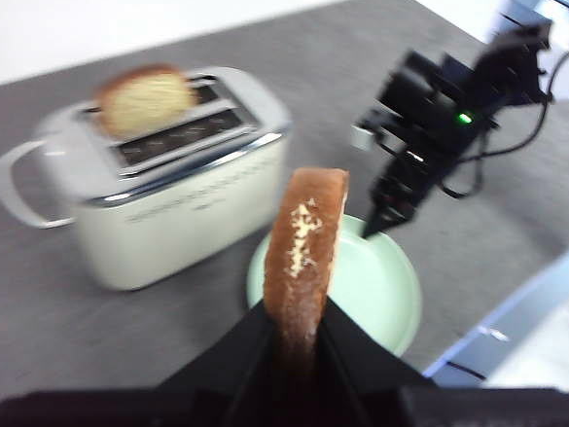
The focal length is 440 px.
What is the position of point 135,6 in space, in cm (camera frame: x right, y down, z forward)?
(-27.1, -37.8, 81.8)

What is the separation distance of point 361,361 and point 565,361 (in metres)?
0.57

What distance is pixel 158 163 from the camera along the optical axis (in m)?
0.43

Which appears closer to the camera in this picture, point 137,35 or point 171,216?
point 171,216

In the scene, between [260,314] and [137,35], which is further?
[137,35]

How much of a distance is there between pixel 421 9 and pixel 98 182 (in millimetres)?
964

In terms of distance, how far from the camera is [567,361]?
21.01 inches

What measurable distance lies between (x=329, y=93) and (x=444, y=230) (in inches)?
13.66

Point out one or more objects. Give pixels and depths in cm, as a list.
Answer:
- mint-green plate (375, 292): 55.0 cm
- bread (307, 244): 10.4 cm

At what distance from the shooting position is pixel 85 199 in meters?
0.40

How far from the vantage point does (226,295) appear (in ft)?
1.82

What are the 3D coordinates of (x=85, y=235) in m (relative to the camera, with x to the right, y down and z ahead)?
(-0.198, 0.022, 0.446)

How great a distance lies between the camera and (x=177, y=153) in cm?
44.8

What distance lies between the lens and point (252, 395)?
91 millimetres

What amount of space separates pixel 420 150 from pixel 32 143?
0.57 meters

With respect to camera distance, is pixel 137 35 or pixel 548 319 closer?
pixel 548 319

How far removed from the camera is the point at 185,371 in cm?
8.6

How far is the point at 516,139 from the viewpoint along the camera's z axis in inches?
31.49
